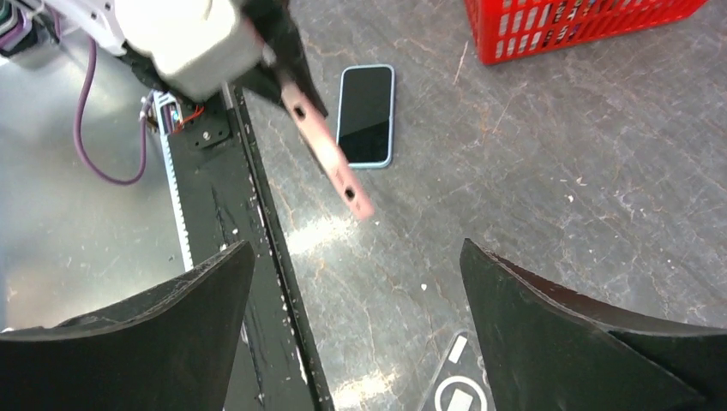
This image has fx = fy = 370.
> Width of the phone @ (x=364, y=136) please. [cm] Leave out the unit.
7.5
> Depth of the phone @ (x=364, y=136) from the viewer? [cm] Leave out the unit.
50.0
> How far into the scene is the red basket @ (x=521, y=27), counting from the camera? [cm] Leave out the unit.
41.8
